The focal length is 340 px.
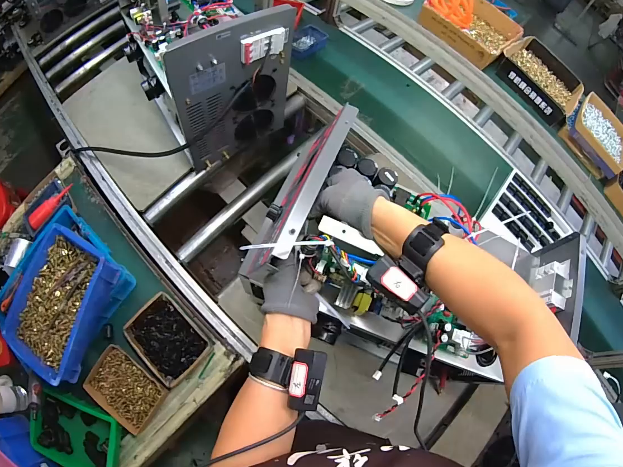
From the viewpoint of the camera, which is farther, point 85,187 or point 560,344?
point 85,187

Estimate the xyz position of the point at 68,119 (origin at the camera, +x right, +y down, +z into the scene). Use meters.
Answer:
(-0.807, -0.385, 0.885)

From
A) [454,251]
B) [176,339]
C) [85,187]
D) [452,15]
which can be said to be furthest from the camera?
[85,187]

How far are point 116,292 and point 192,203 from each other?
2.770ft

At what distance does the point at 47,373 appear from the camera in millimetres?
511

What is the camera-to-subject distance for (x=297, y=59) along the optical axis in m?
1.093

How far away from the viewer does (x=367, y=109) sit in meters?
1.029

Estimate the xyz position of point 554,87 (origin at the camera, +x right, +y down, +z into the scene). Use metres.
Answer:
(0.552, -0.346, 0.594)

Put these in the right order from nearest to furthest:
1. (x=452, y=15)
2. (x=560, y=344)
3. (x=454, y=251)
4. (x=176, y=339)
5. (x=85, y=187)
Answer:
(x=560, y=344), (x=454, y=251), (x=452, y=15), (x=176, y=339), (x=85, y=187)

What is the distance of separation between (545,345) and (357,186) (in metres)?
0.272

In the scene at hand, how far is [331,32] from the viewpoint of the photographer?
113.0 cm

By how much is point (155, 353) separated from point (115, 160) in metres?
0.554

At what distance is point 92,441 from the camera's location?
23.20 inches

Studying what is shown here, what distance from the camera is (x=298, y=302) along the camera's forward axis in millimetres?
407

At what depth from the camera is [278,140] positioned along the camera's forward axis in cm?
169.1

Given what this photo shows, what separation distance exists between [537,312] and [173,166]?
878 mm

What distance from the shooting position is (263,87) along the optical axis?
72.9 centimetres

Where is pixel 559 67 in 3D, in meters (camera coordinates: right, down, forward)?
(0.605, -0.422, 0.611)

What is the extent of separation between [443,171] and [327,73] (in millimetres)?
501

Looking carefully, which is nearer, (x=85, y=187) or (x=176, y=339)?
(x=176, y=339)

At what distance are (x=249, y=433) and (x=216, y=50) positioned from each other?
60.4cm

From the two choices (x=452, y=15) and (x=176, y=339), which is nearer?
(x=452, y=15)

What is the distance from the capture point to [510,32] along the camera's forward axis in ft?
2.083
